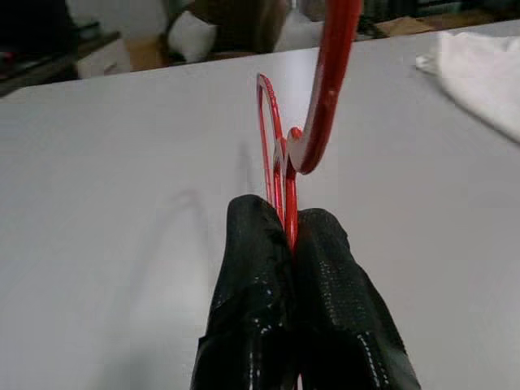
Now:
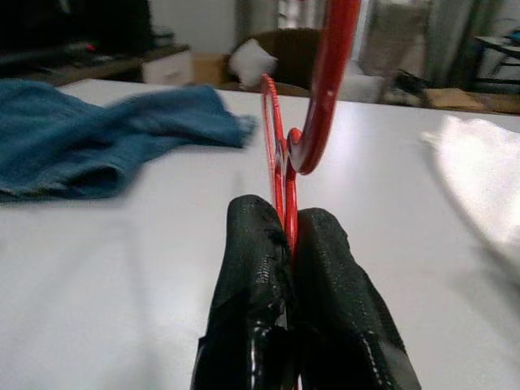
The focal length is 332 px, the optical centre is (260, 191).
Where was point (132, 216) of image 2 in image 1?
[119, 225]
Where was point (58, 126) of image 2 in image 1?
out of view
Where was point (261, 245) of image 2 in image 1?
on the gripper
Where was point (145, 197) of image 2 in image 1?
[127, 199]
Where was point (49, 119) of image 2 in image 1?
out of view
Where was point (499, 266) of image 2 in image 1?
out of view
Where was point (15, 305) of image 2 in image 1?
out of view
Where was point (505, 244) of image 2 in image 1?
out of view
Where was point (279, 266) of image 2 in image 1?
on the gripper
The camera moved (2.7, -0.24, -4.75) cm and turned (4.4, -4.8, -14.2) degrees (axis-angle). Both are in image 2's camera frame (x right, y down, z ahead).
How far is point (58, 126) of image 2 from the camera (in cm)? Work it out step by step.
Match in image 1: out of view, so can't triangulate
Depth by eye ≈ 37.6 cm
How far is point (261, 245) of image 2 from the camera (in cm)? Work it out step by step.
Match in image 1: it moves with the camera, so can't triangulate
Depth by eye ≈ 6.8 cm
